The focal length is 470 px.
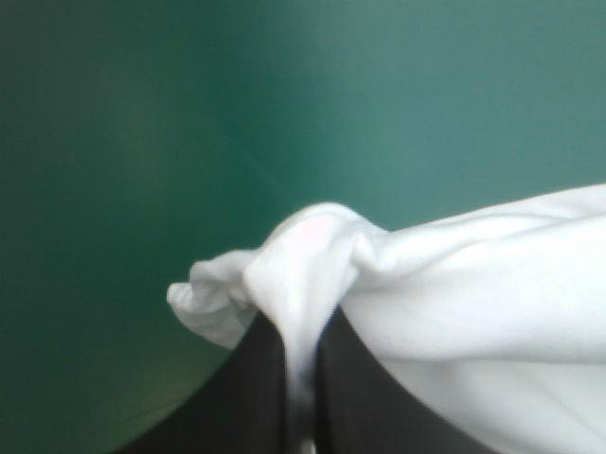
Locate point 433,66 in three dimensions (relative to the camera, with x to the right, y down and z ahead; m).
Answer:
(0.066, -0.068, 0.233)

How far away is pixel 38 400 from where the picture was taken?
238 millimetres

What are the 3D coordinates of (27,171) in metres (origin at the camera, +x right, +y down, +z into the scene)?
(-0.151, -0.018, 0.264)

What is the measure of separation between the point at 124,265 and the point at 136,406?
0.07 meters

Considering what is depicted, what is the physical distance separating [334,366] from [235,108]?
18.9 cm

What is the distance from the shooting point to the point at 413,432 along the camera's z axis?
2.46 inches

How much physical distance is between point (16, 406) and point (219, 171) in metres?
0.16

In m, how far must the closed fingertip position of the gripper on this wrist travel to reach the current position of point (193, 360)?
0.13

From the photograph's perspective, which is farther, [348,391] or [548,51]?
[548,51]

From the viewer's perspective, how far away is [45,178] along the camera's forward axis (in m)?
0.26

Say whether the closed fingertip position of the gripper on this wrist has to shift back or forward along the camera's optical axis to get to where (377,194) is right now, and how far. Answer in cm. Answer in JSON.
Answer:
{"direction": "forward", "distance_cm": 10.6}

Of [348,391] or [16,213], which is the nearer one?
[348,391]

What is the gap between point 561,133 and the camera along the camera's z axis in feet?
0.71

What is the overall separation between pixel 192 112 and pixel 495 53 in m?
0.16

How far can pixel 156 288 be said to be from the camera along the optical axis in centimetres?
23.7

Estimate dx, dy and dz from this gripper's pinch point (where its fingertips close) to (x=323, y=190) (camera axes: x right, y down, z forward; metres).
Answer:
(0.010, -0.038, 0.111)

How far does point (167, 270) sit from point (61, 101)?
0.388 feet

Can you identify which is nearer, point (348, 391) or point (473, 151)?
point (348, 391)

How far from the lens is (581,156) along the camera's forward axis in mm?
213

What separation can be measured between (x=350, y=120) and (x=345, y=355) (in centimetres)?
16.5

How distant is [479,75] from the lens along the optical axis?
8.98 inches

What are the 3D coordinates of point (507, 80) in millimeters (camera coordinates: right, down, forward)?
(99, -59, 225)

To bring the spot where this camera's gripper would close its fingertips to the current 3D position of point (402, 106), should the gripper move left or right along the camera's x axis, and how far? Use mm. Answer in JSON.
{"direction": "right", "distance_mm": 50}

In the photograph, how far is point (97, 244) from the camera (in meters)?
0.25

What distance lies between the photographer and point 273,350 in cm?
8.8
